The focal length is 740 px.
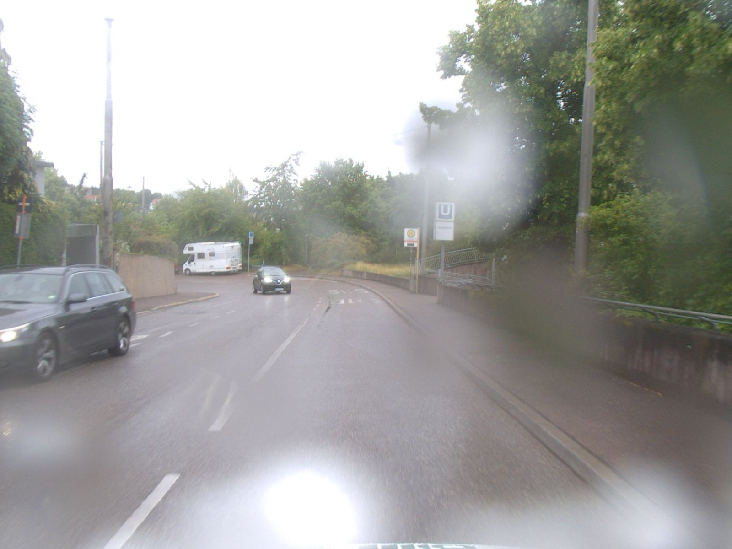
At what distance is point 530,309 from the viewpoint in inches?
602

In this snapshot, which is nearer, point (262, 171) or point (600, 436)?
point (600, 436)

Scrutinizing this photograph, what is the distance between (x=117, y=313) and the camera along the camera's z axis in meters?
12.2

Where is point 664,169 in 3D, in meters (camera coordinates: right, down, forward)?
(4.52, -1.52, 11.08)

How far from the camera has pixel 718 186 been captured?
934cm

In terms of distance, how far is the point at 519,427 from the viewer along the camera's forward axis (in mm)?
7354

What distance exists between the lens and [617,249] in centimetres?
1559

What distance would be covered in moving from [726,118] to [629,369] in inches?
130

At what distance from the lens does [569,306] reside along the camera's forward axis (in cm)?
1283

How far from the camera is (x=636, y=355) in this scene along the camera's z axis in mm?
9741

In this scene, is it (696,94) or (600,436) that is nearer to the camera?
(600,436)

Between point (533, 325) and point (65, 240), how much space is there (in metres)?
14.9

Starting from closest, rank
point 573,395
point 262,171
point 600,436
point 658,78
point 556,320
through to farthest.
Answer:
point 600,436 → point 573,395 → point 658,78 → point 556,320 → point 262,171

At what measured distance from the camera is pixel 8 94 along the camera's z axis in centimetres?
1881

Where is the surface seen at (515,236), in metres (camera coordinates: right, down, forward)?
(3.90, -0.95, 19.14)

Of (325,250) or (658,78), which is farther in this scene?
(325,250)

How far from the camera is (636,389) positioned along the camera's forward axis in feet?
29.7

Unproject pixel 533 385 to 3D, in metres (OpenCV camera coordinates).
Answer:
(2.13, 1.35, 9.36)

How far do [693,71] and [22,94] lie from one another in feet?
54.8

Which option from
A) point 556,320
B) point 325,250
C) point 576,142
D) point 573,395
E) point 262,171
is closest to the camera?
point 573,395

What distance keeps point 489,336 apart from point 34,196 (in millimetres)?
14634

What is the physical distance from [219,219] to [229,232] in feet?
5.30

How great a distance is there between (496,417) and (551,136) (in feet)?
40.5
